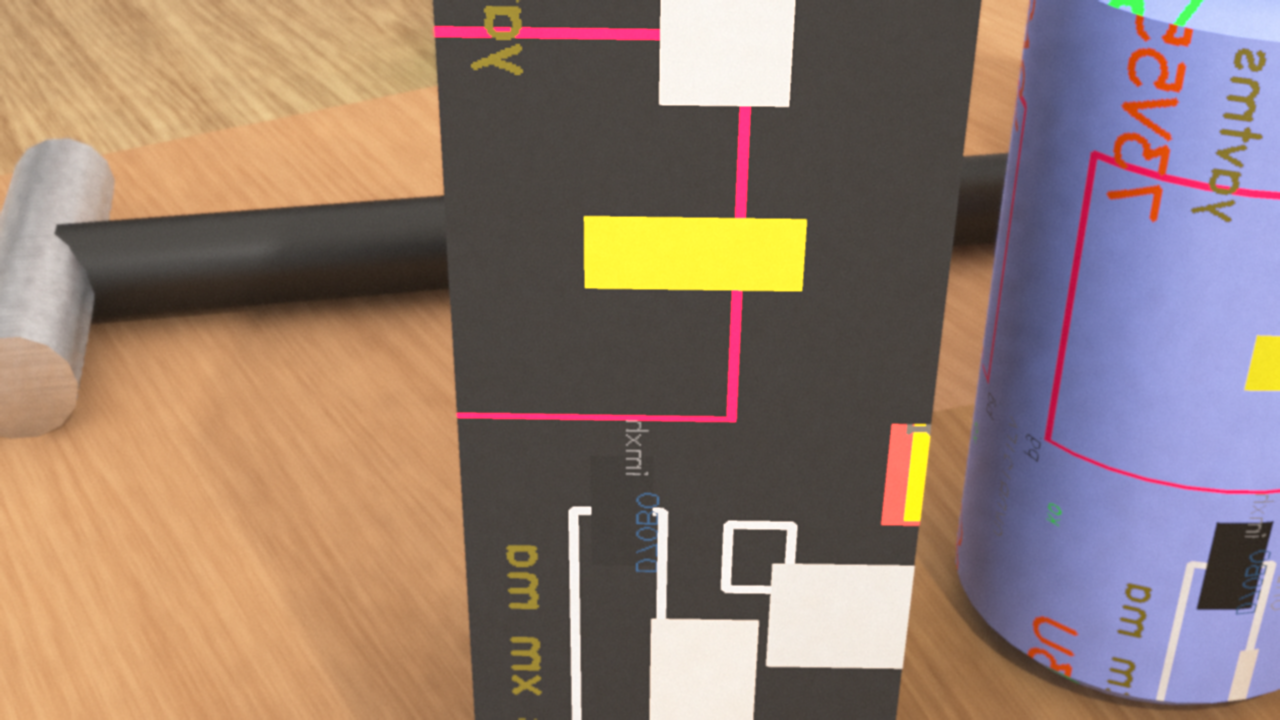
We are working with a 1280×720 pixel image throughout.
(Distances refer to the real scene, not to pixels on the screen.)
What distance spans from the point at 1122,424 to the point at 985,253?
19.1 cm

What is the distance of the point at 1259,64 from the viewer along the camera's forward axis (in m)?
0.23

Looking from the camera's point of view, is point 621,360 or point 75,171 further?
point 75,171

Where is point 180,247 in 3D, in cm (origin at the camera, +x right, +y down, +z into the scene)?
(-11.4, -2.8, 40.9)

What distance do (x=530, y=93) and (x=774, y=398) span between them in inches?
1.94

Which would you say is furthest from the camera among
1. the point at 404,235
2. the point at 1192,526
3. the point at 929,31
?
the point at 404,235

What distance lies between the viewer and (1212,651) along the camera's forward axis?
0.29m

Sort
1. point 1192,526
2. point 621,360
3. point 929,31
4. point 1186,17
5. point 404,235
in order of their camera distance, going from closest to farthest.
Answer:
point 929,31 → point 621,360 → point 1186,17 → point 1192,526 → point 404,235

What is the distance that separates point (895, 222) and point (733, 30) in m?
0.03

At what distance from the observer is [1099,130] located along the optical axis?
0.25 meters

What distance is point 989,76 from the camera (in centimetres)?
57.2

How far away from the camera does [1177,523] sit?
0.28 metres

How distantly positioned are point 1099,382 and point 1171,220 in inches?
1.27

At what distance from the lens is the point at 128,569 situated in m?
0.34

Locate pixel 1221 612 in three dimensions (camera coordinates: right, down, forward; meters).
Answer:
(0.100, 0.044, 0.285)

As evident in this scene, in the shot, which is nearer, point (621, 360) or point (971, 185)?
point (621, 360)

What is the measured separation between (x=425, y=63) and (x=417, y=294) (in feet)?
6.08

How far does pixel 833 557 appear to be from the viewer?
0.713ft

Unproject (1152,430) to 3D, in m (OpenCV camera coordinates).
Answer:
(0.084, 0.012, 0.270)

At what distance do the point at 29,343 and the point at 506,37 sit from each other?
0.22 metres

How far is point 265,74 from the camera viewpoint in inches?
86.42

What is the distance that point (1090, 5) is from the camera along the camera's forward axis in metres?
0.25

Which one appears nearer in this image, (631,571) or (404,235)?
(631,571)
